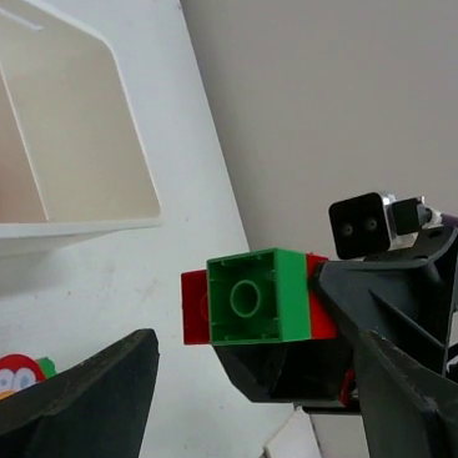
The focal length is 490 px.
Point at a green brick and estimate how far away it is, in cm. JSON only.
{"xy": [257, 288], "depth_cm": 16.7}
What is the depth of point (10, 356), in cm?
27.9
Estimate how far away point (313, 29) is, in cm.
74.8
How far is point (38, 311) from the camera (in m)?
0.34
